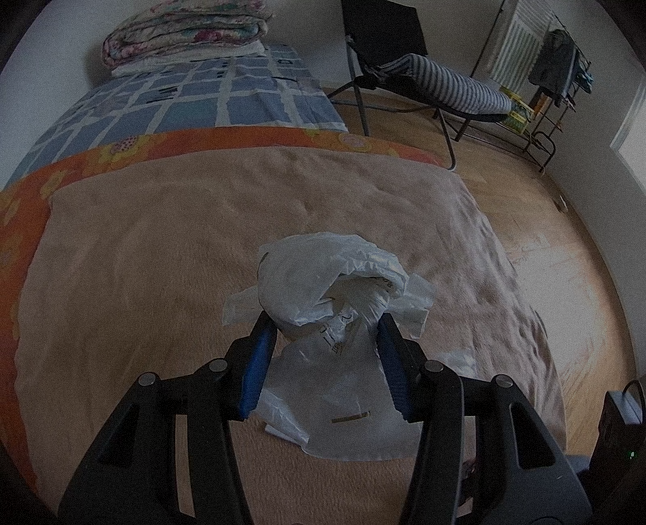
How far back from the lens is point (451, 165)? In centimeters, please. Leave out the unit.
104.8
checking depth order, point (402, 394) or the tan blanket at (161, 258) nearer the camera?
point (402, 394)
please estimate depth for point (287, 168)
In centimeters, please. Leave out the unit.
28.3
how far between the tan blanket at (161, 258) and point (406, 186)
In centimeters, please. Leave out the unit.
30.7
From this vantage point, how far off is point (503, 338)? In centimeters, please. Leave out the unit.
22.4
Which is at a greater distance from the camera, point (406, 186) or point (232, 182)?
point (406, 186)
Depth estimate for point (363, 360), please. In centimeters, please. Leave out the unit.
10.4
